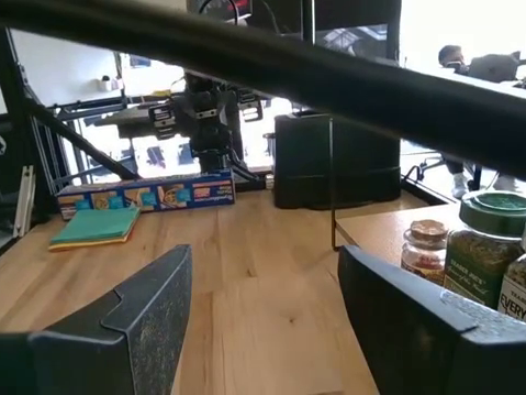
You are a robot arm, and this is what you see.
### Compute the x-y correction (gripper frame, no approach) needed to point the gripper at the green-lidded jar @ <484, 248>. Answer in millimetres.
Shift 143 mm to the right and 48 mm down.

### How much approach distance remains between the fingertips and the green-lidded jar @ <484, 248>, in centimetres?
9.6 cm forward.

